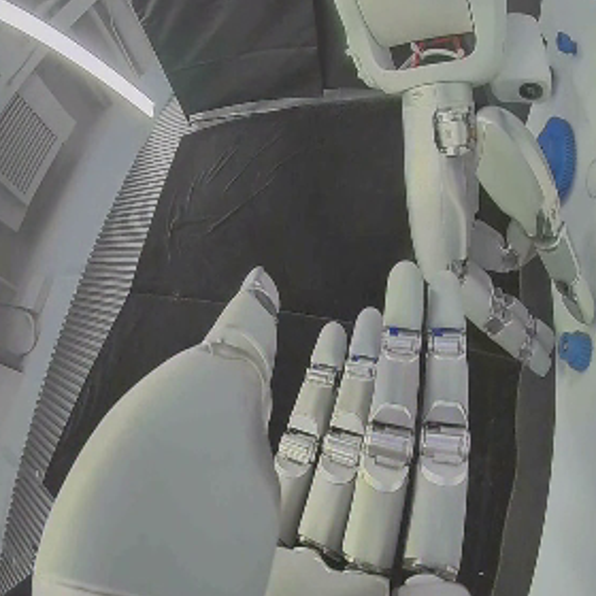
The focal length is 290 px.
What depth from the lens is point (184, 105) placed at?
129.9 cm

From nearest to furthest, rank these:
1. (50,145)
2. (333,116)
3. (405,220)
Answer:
(405,220) < (333,116) < (50,145)

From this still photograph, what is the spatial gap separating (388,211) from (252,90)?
2.576ft

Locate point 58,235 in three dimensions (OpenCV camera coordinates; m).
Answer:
(-1.414, -0.392, 1.363)

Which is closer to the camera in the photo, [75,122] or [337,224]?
[337,224]

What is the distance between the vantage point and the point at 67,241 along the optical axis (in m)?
1.36

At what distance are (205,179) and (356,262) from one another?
711mm

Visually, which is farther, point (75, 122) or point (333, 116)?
point (75, 122)

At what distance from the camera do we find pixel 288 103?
1.22 m

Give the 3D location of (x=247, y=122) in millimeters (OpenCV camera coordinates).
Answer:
(-198, -644, 1239)

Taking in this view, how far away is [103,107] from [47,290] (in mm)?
1302

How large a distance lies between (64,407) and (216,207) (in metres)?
0.94

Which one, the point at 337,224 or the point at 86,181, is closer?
the point at 337,224

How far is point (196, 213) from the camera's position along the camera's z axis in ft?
3.58

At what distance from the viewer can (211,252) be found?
98.6 cm

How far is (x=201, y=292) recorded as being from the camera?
0.93m

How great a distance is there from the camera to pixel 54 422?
896mm

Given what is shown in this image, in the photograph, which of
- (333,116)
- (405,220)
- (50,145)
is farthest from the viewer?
(50,145)

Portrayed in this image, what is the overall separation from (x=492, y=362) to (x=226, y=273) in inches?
31.83

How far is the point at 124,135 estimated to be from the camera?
1671 mm

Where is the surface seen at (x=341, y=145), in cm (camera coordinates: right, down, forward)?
(16.8, -44.6, 103.5)

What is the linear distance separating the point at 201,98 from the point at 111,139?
0.92 m

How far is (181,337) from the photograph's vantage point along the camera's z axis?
88.0 cm
